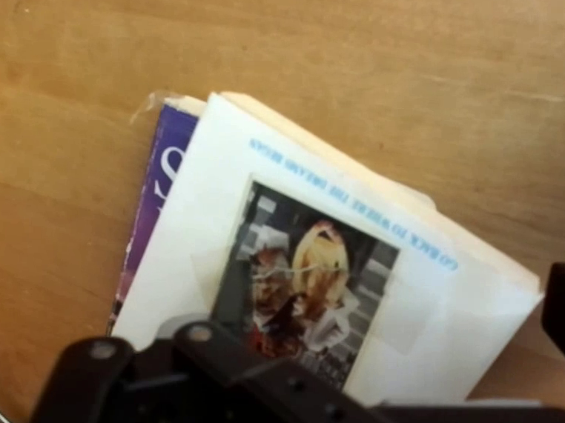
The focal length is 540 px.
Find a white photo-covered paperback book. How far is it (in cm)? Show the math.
Pixel: (298, 251)
Endpoints: (162, 210), (500, 350)
Apparent span = √((500 − 162)² + (350 − 210)²) = 366 px
Real span ≈ 10.7 cm
Depth = focal length × real span ÷ apparent span = 540 × 10.7 ÷ 366 = 15.8 cm
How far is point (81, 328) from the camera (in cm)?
27.1
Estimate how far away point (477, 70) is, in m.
0.175
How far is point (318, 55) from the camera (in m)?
0.197
